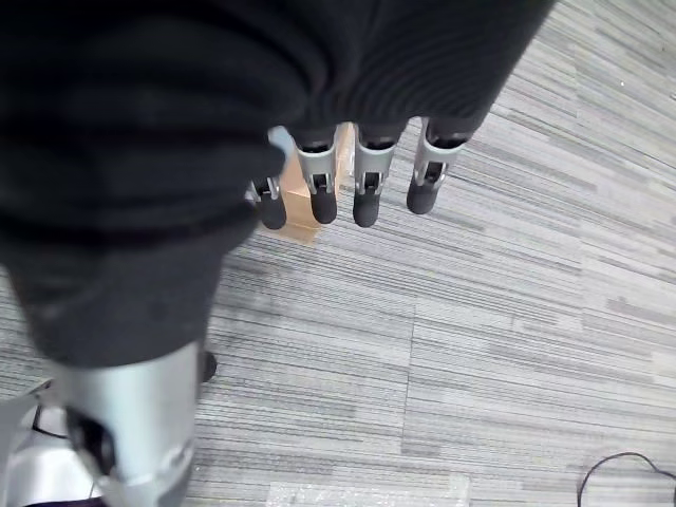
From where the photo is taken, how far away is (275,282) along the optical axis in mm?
591

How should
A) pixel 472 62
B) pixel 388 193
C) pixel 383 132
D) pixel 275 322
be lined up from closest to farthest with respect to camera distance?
pixel 472 62
pixel 383 132
pixel 275 322
pixel 388 193

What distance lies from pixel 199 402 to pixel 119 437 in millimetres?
469

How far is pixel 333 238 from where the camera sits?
64.2 centimetres

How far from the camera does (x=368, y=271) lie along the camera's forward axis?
646 mm

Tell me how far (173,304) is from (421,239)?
0.657 m

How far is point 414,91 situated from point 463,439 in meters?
0.695

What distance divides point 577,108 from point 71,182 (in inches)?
43.68

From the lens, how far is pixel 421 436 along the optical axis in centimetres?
59.8

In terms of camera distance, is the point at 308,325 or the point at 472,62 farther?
the point at 308,325

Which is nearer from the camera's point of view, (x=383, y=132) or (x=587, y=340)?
(x=383, y=132)

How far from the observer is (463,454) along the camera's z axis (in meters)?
0.610

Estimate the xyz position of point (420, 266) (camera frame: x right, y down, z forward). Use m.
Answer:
(0.205, -0.007, 0.680)

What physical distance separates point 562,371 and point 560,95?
2.186 feet

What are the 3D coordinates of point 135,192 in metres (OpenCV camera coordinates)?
(-0.044, -0.018, 0.078)

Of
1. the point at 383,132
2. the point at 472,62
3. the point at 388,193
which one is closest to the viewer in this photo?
the point at 472,62

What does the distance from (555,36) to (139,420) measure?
1050 mm

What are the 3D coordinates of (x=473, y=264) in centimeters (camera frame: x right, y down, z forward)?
(32.9, -1.2, 71.6)

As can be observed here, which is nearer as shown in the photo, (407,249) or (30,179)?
(30,179)

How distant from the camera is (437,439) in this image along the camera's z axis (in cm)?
60.4

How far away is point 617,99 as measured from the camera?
2.675 ft

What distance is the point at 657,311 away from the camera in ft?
2.732

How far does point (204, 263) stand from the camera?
0.076m
